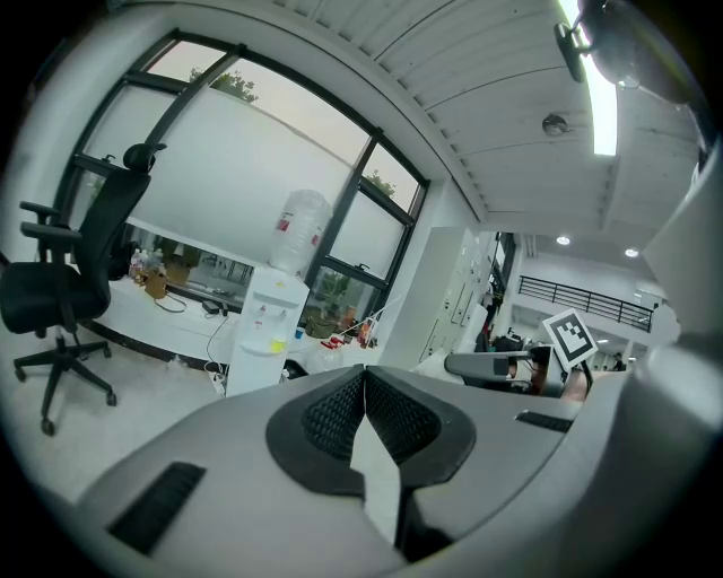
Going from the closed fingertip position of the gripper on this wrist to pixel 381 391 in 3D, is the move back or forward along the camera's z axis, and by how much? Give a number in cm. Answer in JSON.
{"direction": "back", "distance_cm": 2.1}

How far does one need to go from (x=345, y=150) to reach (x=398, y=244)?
119.8cm

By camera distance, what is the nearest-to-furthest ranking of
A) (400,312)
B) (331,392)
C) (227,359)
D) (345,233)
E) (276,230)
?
(331,392) < (276,230) < (227,359) < (345,233) < (400,312)

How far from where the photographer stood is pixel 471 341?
214.0 centimetres

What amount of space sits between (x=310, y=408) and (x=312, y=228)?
935mm

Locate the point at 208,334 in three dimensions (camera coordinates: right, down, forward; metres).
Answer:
(-1.008, 0.312, 0.875)

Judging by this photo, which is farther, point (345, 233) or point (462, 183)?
point (462, 183)

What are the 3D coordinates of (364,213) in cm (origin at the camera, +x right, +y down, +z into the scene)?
(2.0, -76.2, 168.7)

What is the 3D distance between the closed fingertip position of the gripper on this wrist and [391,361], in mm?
1762

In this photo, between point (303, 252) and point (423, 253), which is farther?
point (423, 253)

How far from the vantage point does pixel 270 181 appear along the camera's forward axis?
1159 millimetres

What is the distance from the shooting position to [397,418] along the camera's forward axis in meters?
0.075

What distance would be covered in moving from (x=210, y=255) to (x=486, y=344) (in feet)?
11.140

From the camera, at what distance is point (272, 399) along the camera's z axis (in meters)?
0.067

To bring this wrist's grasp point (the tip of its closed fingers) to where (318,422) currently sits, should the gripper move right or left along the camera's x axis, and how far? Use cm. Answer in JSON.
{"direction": "left", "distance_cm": 2.8}

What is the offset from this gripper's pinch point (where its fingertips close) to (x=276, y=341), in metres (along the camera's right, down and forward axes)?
(-0.478, 0.244, 0.742)

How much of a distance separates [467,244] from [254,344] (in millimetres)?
1931

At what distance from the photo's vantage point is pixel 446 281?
1494 mm

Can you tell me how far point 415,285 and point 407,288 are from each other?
0.349ft

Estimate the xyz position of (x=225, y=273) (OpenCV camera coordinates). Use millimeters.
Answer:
(-1177, -116, 1238)

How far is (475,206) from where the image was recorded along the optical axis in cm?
227.1

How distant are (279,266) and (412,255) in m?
1.495

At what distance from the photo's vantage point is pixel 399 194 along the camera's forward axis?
1.934 m

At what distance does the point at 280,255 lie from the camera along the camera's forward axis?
0.840 m

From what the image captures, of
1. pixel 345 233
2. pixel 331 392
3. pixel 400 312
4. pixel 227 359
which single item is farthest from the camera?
pixel 400 312

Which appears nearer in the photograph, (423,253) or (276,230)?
(276,230)

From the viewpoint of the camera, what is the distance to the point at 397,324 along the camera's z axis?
70.52 inches
